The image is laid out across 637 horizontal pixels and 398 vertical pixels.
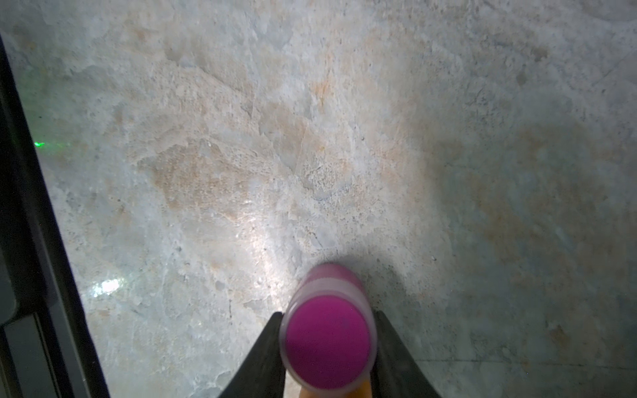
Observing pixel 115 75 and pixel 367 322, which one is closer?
pixel 367 322

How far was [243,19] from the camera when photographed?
0.389 ft

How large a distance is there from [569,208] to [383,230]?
8.5cm

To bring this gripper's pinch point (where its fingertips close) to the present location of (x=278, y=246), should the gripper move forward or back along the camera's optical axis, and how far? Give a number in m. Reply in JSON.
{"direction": "forward", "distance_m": 0.018}

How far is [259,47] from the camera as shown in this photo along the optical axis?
117mm

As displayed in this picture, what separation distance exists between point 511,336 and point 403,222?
0.224ft

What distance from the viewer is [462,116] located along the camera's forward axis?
107 mm

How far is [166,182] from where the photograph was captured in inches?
4.71

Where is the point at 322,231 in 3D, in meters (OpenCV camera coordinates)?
(0.000, 0.016, 0.111)

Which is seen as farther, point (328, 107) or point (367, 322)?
point (328, 107)

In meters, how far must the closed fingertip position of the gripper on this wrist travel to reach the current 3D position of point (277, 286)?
0.03

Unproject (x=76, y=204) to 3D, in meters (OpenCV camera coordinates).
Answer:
(-0.138, 0.004, 0.124)

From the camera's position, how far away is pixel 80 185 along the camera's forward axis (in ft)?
0.41

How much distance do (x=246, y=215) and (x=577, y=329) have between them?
0.531ft

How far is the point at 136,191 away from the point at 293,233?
0.293 ft

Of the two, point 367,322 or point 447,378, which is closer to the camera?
point 367,322

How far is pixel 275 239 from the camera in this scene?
0.11 m

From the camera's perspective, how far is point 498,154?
0.346ft

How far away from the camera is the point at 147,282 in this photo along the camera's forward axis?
0.12m

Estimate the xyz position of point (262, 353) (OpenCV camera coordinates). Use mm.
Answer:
(-20, 48, 73)

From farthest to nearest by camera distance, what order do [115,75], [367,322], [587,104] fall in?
[115,75], [587,104], [367,322]

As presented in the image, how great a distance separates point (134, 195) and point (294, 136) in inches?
3.64

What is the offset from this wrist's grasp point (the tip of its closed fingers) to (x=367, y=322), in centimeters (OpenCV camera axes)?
(1.4, -1.1, -2.0)

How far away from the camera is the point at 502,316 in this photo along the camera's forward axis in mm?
103

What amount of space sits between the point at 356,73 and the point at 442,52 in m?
0.04

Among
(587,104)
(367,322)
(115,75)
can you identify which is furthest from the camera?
(115,75)

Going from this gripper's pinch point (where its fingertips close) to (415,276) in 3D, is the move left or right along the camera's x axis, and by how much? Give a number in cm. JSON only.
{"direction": "right", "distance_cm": 4.4}
